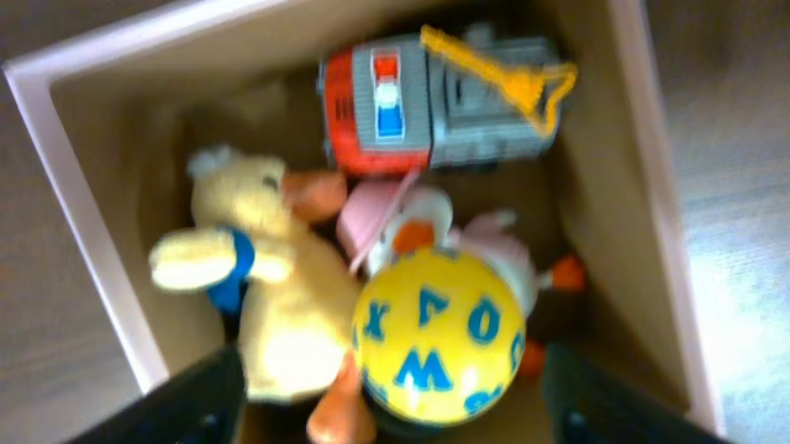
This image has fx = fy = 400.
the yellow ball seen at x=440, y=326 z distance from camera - 5 inches
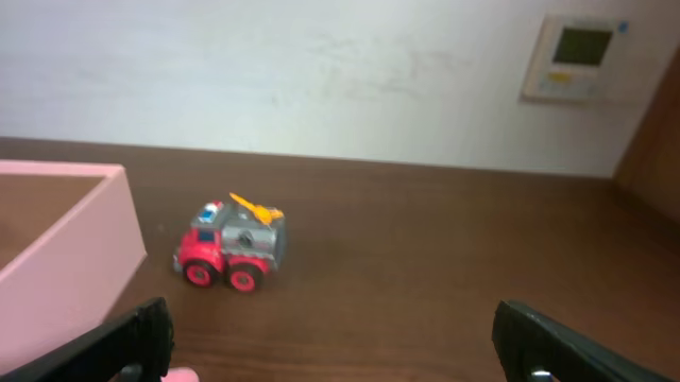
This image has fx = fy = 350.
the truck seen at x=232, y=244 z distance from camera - 12 inches
